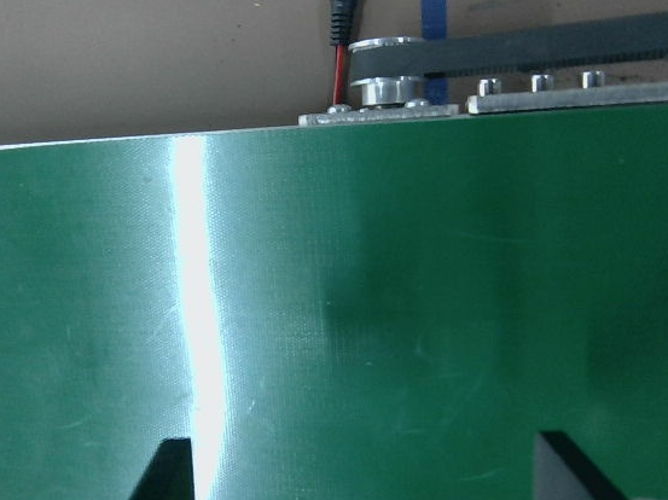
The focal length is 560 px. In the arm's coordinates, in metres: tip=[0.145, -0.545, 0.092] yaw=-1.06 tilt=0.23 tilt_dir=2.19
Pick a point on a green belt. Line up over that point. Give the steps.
Green belt: at (436, 314)
Where the gripper would land: (374, 405)
Gap right in the picture ≈ 0.021 m
Gap up in the picture ≈ 0.033 m
Picture right, in the arm's axes = (cos(yaw), sin(yaw)) = (cos(-1.06), sin(-1.06)) = (0.489, -0.872)
Picture up, in the arm's axes = (-sin(yaw), cos(yaw)) = (0.872, 0.489)
Move = gap right × picture right + gap up × picture up = 0.021 × (0.489, -0.872) + 0.033 × (0.872, 0.489) = (0.039, -0.002) m
Goal = tip + move = (0.145, -0.545) + (0.039, -0.002) = (0.184, -0.547) m
Distance to move = √(0.039² + (-0.002)²) = 0.039 m
Lined up before moving (within 0.02 m)? 0.039 ≥ 0.02, so no
